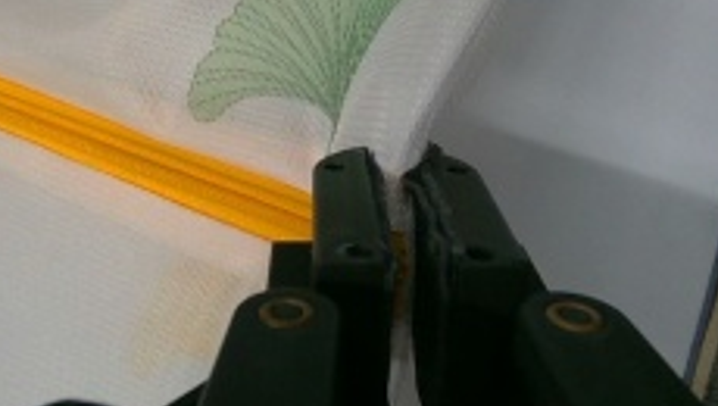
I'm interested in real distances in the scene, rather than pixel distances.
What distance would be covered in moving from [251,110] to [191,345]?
4.0cm

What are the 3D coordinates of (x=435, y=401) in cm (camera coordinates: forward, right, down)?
(7.8, 0.8, 2.2)

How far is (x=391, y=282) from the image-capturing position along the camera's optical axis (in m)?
0.07

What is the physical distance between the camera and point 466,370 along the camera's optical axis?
2.97 inches

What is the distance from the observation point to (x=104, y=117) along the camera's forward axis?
129 millimetres

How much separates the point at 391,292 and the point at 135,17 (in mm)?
83

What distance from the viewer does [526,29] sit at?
10.5cm

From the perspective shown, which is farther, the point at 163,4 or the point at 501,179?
the point at 163,4

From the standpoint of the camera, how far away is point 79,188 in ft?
0.43

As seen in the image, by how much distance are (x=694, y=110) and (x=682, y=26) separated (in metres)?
0.01

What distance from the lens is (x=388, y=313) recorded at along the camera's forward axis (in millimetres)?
76

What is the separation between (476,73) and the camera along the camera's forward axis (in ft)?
0.35

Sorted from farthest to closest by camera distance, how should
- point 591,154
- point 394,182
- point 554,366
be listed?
point 591,154, point 394,182, point 554,366

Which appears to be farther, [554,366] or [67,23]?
[67,23]

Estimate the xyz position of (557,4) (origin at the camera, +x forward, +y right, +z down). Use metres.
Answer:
(0.103, 0.030, -0.030)

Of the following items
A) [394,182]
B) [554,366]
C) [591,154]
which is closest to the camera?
[554,366]

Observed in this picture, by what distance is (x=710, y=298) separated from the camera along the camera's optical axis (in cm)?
11.5

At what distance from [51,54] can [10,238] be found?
0.128 feet

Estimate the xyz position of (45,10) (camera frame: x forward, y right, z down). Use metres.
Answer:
(0.142, -0.069, -0.042)

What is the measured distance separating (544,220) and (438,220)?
0.04 meters

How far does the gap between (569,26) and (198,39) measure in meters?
0.06

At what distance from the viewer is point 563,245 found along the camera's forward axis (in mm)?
115
